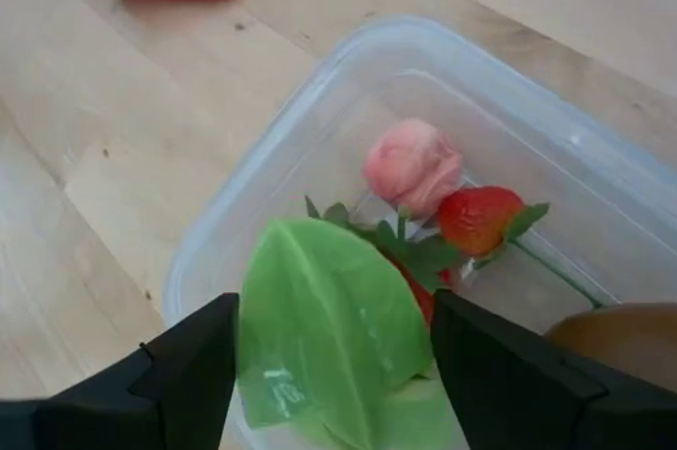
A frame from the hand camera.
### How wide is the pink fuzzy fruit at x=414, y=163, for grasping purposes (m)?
around 0.029 m

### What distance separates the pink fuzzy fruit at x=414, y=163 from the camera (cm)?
around 14.3 cm

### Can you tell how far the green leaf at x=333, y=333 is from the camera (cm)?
around 9.1 cm

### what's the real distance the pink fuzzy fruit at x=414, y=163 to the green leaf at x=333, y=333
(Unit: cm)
around 7.5 cm

